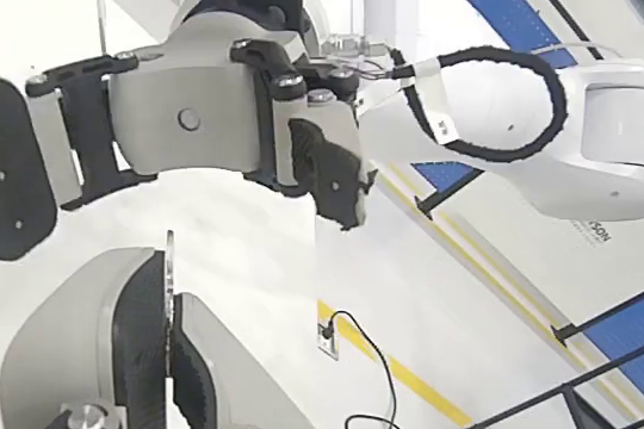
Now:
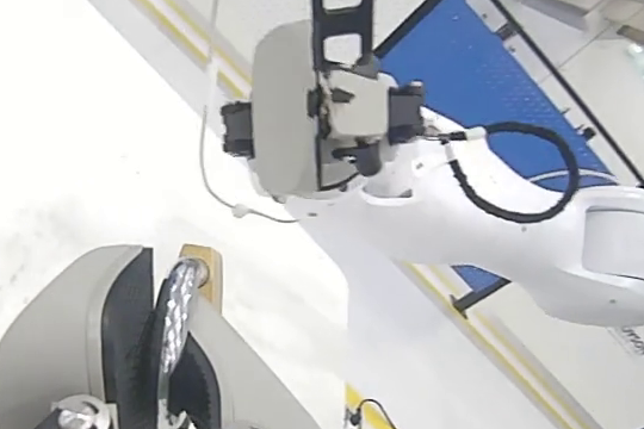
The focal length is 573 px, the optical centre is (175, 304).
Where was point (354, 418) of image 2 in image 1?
[327, 332]
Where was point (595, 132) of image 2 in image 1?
[555, 13]
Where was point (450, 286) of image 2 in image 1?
[413, 187]
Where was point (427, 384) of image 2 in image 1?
[395, 290]
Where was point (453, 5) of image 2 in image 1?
out of view
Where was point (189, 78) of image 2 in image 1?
out of view
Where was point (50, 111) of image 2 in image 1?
out of view
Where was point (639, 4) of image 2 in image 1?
out of view
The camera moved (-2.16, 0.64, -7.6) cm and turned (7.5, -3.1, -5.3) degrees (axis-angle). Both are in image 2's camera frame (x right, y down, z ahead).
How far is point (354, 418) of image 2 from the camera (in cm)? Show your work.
In image 1: (327, 332)
Lens distortion: small
Corrected for the turn = (327, 332) rotated by (-7.5, 3.1, 5.3) degrees = (357, 425)
Parallax in y = 425 - 418 = 7 px, too small to triangulate
Estimated depth ≈ 216.3 cm
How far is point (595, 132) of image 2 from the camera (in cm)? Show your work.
In image 1: (555, 13)
Lens distortion: too large to triangulate
Estimated depth ≈ 281.6 cm
